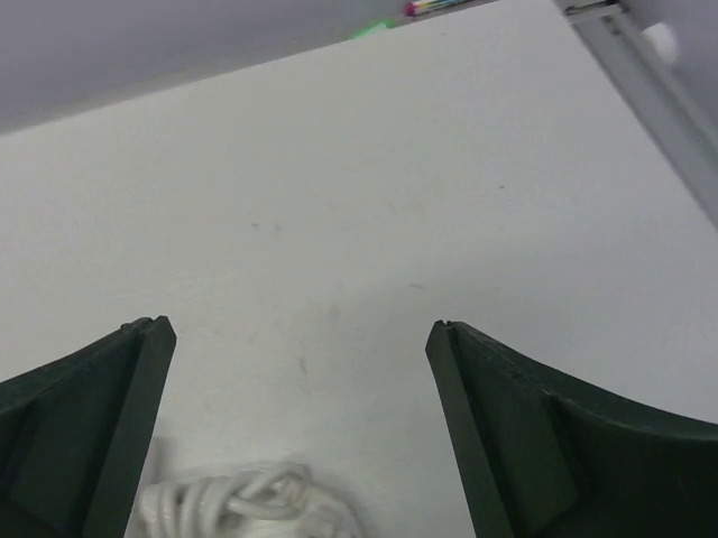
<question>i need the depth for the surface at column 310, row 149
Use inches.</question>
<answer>roughly 14.5 inches</answer>
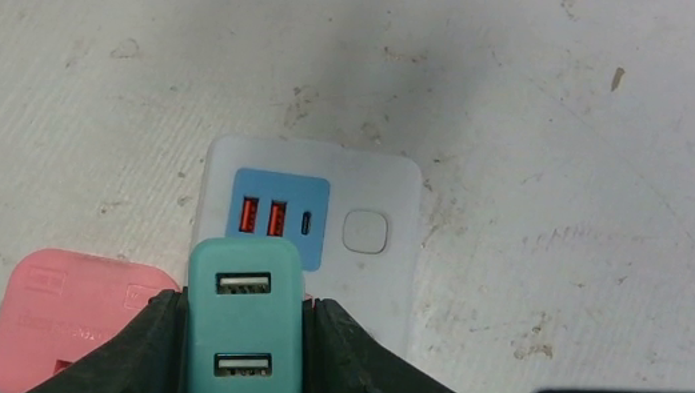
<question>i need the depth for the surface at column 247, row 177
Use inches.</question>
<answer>roughly 8.1 inches</answer>
